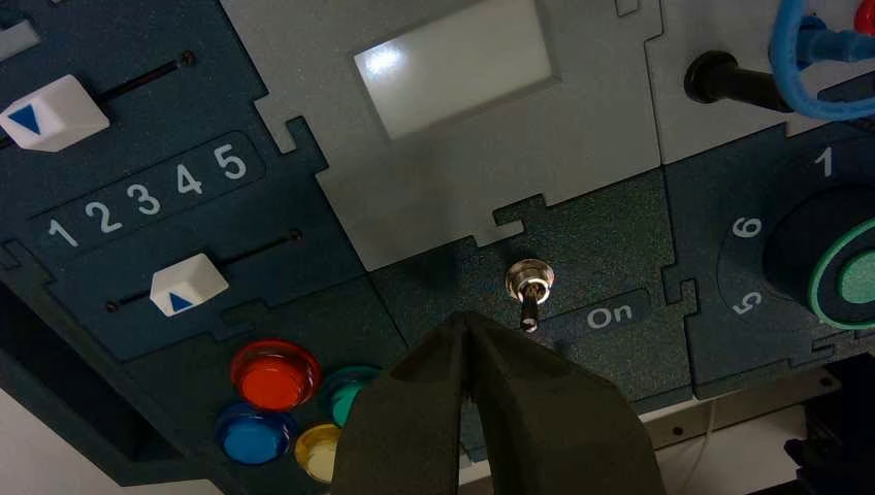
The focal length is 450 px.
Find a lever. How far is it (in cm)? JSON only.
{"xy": [529, 298], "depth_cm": 14.5}
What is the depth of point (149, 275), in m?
0.143
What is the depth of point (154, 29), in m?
0.110
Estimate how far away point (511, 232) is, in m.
0.144
